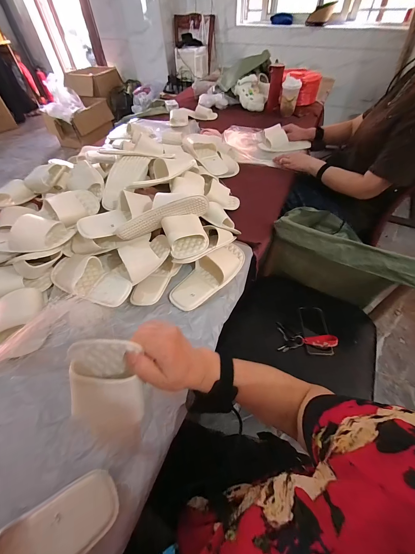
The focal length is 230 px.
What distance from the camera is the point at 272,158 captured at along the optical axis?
977 mm

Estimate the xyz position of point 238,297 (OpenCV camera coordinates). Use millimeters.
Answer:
(82, 52, 589)

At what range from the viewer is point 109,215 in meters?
0.573

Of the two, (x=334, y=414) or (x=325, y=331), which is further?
(x=325, y=331)

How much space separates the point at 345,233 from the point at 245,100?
1048 millimetres

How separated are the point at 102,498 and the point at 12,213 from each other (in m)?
0.675

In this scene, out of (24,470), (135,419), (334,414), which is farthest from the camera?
(24,470)

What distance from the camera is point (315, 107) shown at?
142.8 centimetres

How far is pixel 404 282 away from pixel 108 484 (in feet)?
2.569

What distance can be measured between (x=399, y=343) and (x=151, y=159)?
1.447m

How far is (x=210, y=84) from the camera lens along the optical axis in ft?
4.905

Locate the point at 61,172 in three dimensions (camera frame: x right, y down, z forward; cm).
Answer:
(-44.1, -31.5, 68.0)

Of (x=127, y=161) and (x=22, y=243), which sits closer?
(x=22, y=243)

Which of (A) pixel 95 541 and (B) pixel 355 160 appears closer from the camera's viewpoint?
(A) pixel 95 541

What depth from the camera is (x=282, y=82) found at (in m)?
1.250

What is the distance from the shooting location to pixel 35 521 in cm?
30.0

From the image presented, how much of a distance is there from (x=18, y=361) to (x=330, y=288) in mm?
948

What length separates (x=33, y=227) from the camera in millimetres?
531

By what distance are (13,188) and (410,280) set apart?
3.667ft

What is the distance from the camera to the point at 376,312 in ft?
2.599

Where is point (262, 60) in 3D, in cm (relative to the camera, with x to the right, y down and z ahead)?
(33.5, -132.3, 138.1)

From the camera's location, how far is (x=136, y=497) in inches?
13.54

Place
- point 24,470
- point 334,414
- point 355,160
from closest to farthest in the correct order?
point 334,414 < point 24,470 < point 355,160
